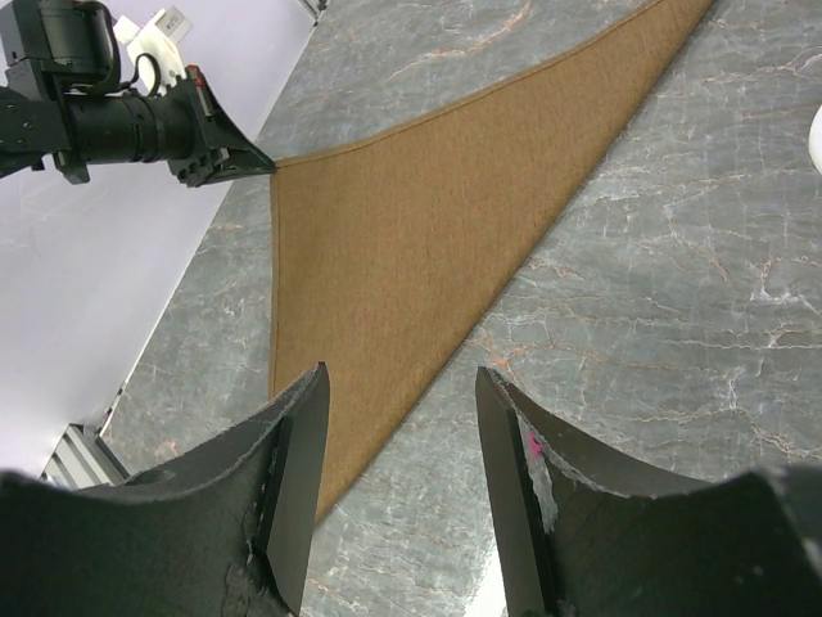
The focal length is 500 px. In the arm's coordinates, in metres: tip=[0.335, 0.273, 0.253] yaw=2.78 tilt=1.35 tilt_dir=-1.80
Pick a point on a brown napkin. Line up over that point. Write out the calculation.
Brown napkin: at (403, 225)
Going straight down, the gripper lands at: (588, 473)
Error right in the image: about -0.136 m
Error up in the image: about 0.241 m
Image right, in the arm's axes = (cos(yaw), sin(yaw)) = (cos(2.78), sin(2.78)) = (-0.935, 0.354)
Image up, in the arm's axes = (-sin(yaw), cos(yaw)) = (-0.354, -0.935)
Move = error right * image right + error up * image up = -0.136 * (-0.935, 0.354) + 0.241 * (-0.354, -0.935) = (0.042, -0.273) m
Target = tip + move = (0.335, 0.273) + (0.042, -0.273) = (0.377, 0.000) m
Distance to move = sqrt(0.042^2 + (-0.273)^2) = 0.276 m
Lined up before moving (within 0.02 m)? 0.276 >= 0.02, so no
